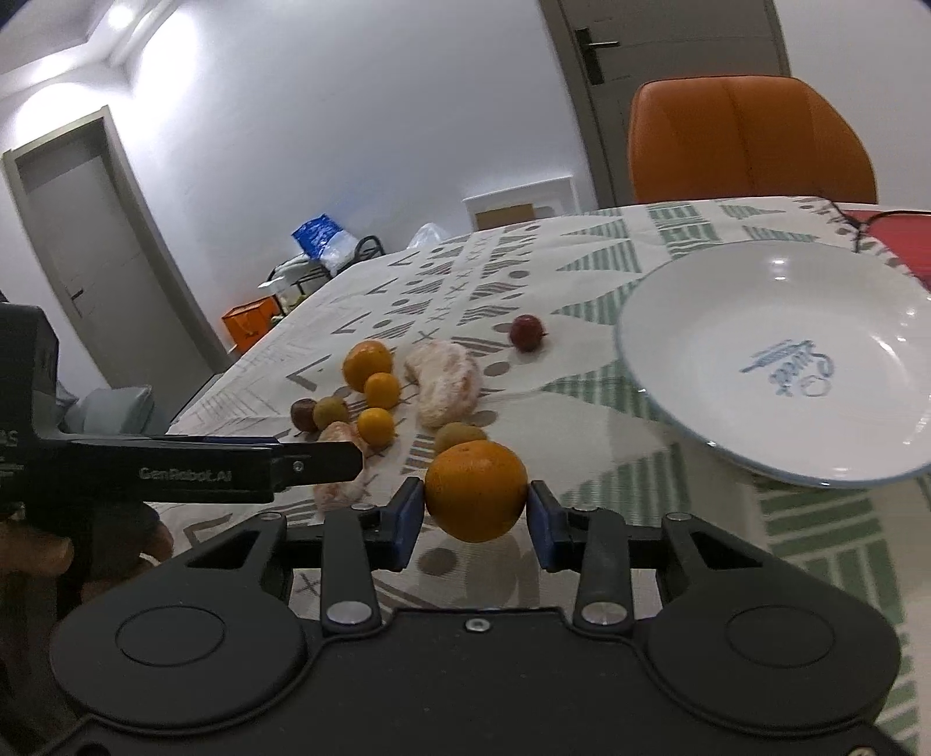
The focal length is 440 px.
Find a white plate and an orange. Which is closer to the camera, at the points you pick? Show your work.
White plate: pixel (790, 355), depth ≈ 20.1 cm
Orange: pixel (476, 484), depth ≈ 13.2 cm
Compare the depths: 13.2 < 20.1
Closer: orange
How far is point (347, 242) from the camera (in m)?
1.911
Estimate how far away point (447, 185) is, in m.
1.726
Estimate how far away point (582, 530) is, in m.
0.098
